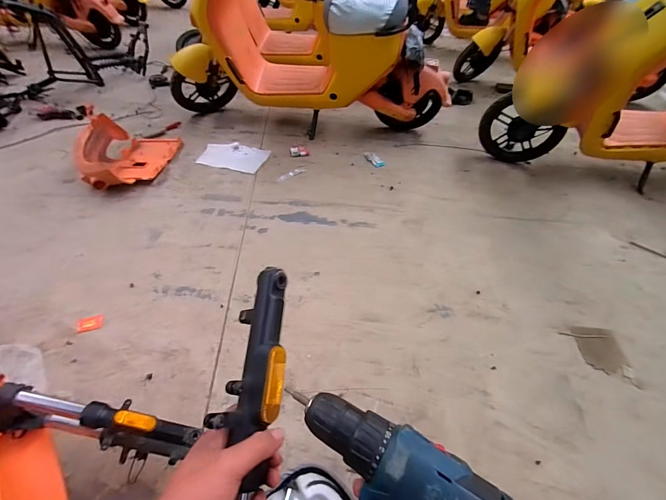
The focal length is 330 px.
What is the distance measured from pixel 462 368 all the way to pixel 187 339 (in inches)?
31.31

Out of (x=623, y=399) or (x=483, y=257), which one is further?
(x=483, y=257)

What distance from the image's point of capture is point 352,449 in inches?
10.16

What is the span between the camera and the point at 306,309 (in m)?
1.010

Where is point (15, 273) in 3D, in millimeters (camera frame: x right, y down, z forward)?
(-1062, 78, 1094)

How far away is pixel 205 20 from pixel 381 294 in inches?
53.15

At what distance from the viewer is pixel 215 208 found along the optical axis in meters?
1.323

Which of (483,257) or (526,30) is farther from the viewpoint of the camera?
(526,30)

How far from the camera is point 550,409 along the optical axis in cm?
86.7

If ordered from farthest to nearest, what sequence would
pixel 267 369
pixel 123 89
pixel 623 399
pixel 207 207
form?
1. pixel 123 89
2. pixel 207 207
3. pixel 623 399
4. pixel 267 369

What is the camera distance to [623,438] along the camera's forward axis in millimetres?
802

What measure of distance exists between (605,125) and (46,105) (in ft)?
8.938

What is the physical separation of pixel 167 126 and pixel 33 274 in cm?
101.6

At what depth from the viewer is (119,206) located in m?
1.308

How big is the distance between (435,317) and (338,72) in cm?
119.4

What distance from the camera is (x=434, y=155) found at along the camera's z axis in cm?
166.7

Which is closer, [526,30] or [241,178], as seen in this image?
[241,178]

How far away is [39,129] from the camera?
171.0cm

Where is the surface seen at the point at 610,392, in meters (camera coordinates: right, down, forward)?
(0.731, 0.376, 0.861)

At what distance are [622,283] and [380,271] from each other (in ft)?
2.648

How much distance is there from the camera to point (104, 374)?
2.823 feet

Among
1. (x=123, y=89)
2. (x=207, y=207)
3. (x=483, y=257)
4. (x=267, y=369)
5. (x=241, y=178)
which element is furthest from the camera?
(x=123, y=89)

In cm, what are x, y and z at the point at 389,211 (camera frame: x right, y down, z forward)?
(23.4, -15.9, 136.2)
